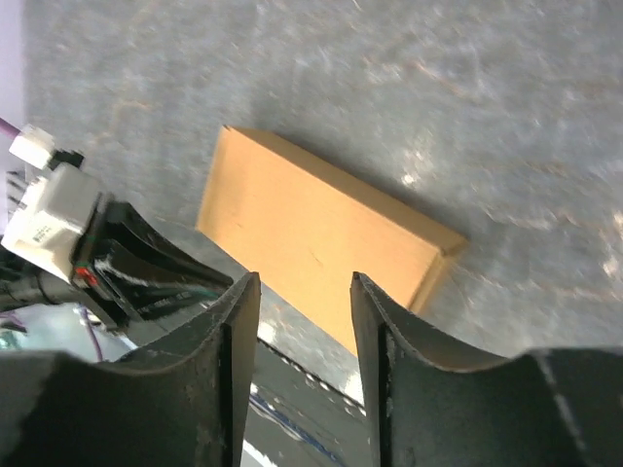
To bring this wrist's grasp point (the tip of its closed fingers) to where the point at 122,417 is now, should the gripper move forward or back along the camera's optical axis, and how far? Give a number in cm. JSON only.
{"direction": "back", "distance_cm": 9.3}

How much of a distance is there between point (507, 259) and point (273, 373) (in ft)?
0.760

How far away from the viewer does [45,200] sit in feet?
0.695

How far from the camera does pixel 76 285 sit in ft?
0.853

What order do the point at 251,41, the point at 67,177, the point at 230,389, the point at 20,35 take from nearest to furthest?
the point at 230,389
the point at 67,177
the point at 251,41
the point at 20,35

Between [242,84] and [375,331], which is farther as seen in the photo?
[242,84]

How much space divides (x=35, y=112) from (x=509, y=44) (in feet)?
2.171

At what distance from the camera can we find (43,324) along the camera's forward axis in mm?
688

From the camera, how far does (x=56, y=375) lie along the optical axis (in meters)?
0.042

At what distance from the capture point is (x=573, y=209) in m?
0.205

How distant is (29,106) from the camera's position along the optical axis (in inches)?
23.42

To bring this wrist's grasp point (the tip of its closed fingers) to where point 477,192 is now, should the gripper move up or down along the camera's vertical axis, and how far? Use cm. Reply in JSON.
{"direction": "up", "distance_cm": 4.4}

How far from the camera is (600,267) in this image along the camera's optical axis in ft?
0.662

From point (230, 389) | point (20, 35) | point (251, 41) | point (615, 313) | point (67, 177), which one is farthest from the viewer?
point (20, 35)

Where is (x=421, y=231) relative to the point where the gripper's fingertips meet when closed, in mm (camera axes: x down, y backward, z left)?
(-20, -68, -66)

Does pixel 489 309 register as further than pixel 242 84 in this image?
No

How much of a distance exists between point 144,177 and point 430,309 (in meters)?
0.345

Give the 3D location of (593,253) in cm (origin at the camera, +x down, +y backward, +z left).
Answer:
(1.0, -20.3, -15.3)

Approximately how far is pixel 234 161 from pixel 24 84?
54.1 centimetres

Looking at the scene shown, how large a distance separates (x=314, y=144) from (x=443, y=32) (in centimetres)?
11.5

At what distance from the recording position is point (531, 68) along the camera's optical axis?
0.207 metres

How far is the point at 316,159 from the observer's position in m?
0.283

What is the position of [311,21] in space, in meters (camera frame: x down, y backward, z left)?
(-0.158, -0.282, -0.001)

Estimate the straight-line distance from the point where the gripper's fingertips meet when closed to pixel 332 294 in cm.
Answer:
9.8

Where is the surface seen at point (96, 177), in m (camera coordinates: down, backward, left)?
(-0.075, -0.501, 0.283)

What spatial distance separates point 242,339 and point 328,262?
0.394ft

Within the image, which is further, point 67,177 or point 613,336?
point 67,177
